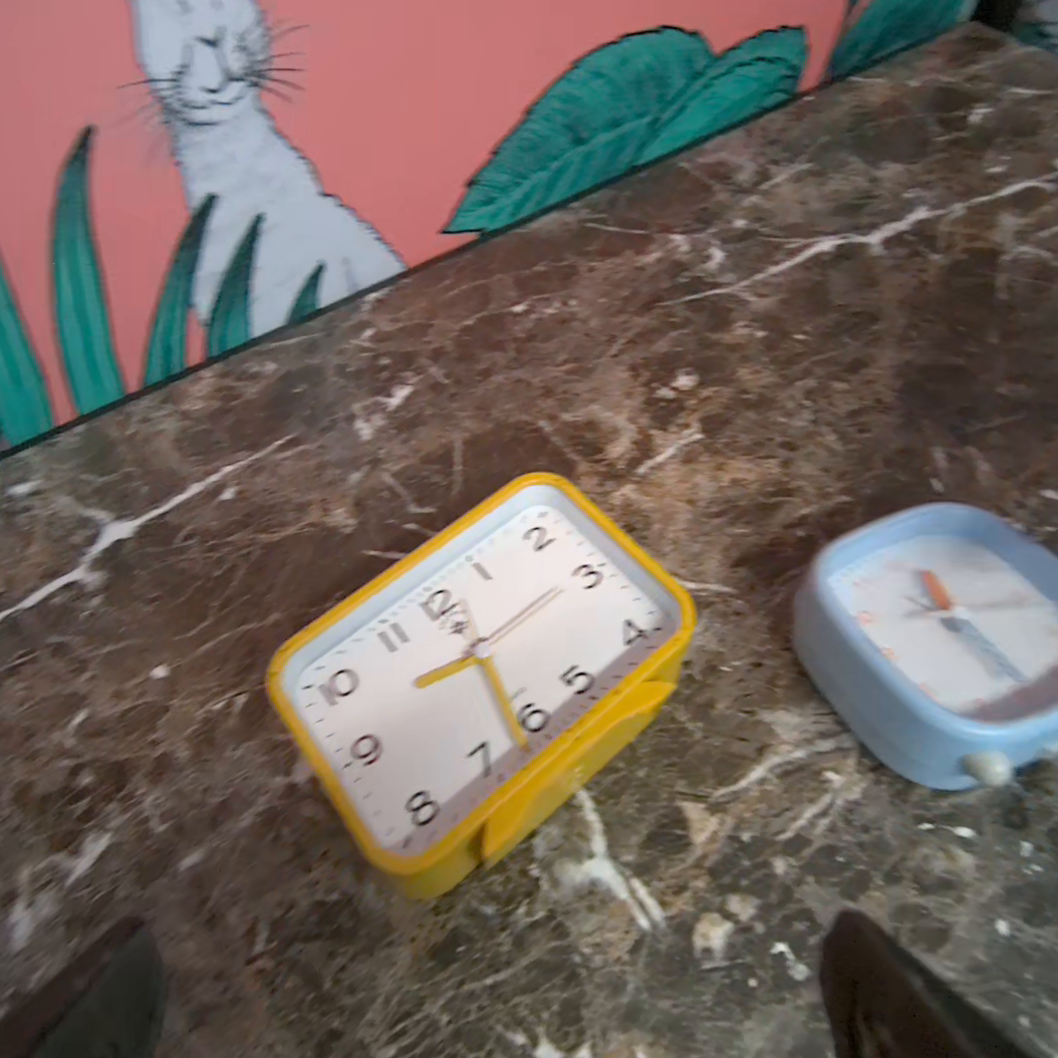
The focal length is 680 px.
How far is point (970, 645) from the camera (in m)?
0.240
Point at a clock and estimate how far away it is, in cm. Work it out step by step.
Location: (458, 696)
Edge pixels: (328, 796), (654, 562)
Size in the image = sqrt((654 - 328)^2 + (796 - 562)^2) = 401 px
Actual size: about 14.5 cm
Distance = focal length * actual size / size in the image = 680 * 14.5 / 401 = 24.6 cm
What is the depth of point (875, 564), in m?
0.262
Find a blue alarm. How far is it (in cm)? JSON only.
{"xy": [967, 649], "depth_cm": 24.0}
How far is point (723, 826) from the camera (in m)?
0.252
